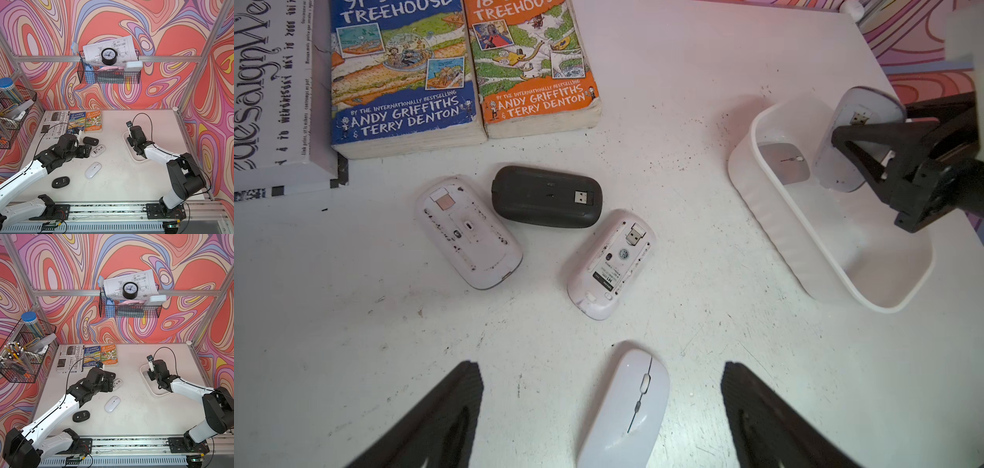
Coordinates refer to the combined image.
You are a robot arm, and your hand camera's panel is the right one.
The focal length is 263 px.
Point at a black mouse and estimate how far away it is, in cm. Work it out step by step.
Location: (546, 197)
Endpoints: (491, 189), (602, 206)
Apparent size = √((602 - 491)² + (206 - 189)²) = 112 px
Physical size ≈ 11.1 cm
Depth = focal length × physical size / apparent size = 263 × 11.1 / 112 = 26.1 cm
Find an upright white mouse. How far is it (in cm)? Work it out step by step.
Location: (627, 409)
Endpoints: (600, 405), (660, 428)
Apparent size = √((660 - 600)² + (428 - 405)²) = 64 px
Physical size ≈ 5.7 cm
Depth = focal length × physical size / apparent size = 263 × 5.7 / 64 = 23.4 cm
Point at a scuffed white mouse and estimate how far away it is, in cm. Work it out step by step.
Location: (469, 230)
Endpoints: (429, 186), (504, 278)
Apparent size = √((504 - 429)² + (278 - 186)²) = 119 px
Physical size ≈ 11.3 cm
Depth = focal length × physical size / apparent size = 263 × 11.3 / 119 = 25.0 cm
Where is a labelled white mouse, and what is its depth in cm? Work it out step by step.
Location: (609, 264)
Endpoints: (581, 310), (640, 219)
Apparent size = √((640 - 581)² + (310 - 219)²) = 108 px
Physical size ≈ 10.7 cm
Depth = focal length × physical size / apparent size = 263 × 10.7 / 108 = 26.1 cm
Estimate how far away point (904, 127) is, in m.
0.223
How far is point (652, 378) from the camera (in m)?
0.243
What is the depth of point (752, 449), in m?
0.083
